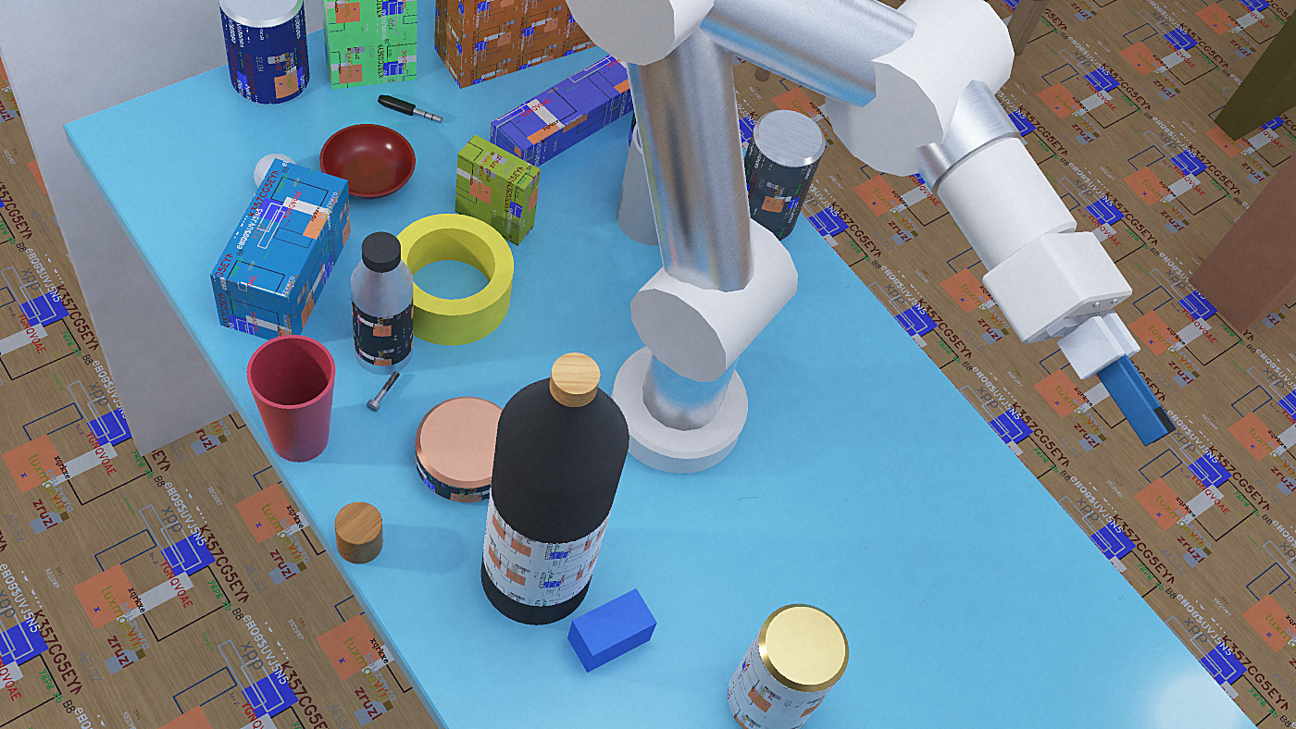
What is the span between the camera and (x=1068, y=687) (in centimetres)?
113.1

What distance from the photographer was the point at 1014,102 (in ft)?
8.730

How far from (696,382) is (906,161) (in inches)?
10.58

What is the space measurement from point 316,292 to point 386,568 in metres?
0.262

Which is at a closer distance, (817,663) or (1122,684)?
(817,663)

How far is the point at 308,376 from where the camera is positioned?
1.110 metres

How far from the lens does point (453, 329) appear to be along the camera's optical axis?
119.3cm

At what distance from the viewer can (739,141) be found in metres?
0.945

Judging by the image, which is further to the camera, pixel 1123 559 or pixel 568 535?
pixel 1123 559

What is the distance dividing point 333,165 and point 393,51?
0.130m

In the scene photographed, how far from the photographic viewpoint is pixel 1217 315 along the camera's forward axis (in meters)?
2.455

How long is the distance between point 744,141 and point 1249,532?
107.6cm

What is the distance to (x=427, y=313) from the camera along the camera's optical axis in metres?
1.175

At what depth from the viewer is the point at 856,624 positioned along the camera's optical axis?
3.714ft

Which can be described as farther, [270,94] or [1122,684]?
[270,94]

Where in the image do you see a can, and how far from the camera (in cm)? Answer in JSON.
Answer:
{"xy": [781, 168], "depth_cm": 122.9}

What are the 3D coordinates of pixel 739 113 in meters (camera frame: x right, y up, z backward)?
(0.167, 0.460, -2.540)

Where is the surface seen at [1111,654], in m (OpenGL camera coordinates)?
(0.385, -0.241, -1.152)
